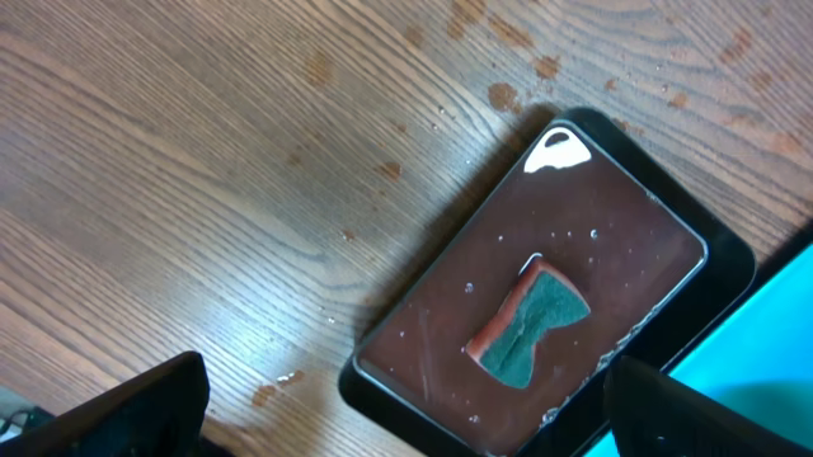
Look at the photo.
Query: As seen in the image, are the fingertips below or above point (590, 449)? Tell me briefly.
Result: The fingertips appear above point (590, 449) in the image.
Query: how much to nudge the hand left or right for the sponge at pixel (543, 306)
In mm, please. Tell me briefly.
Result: About 101 mm to the right.
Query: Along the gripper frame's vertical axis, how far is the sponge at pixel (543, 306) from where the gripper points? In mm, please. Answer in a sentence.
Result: You'd move 114 mm down.
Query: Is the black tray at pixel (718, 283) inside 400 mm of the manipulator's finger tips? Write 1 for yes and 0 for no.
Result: 1
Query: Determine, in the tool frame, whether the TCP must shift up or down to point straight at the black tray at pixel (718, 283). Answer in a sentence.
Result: You'd move down.
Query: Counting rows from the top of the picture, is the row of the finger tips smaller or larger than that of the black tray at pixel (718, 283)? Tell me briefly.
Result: The row number is larger for the finger tips.
